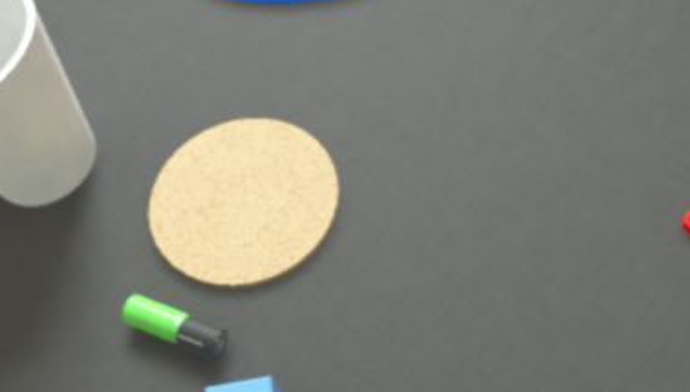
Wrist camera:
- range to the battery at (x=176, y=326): 30.3cm
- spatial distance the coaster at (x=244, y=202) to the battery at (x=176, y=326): 7.6cm
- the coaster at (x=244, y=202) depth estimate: 34.6cm
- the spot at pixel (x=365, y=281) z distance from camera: 32.1cm
